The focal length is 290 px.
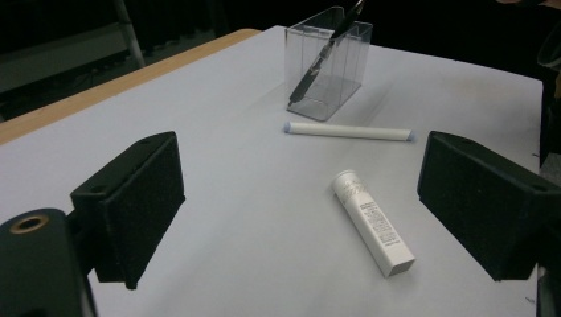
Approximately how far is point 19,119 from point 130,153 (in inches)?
18.51

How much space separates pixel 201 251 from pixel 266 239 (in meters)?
0.051

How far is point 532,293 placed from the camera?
0.630 ft

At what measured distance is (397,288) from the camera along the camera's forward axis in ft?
0.646

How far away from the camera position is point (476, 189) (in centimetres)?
7.7

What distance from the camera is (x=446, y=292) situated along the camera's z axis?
0.637 ft

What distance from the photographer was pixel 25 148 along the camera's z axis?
1.065 feet

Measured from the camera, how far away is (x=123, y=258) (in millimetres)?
67

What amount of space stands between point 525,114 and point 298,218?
0.333 meters

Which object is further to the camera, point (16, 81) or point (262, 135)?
point (16, 81)

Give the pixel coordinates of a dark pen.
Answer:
[324,52]

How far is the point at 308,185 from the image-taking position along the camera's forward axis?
27.5 cm

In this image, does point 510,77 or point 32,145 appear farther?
point 510,77

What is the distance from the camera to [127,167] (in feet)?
0.236

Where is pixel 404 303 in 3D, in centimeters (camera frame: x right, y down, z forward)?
(8.2, 9.6, 19.0)

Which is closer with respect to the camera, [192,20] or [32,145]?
[32,145]

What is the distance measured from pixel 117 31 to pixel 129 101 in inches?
63.98

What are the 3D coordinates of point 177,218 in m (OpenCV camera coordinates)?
(-0.089, 0.052, 0.249)
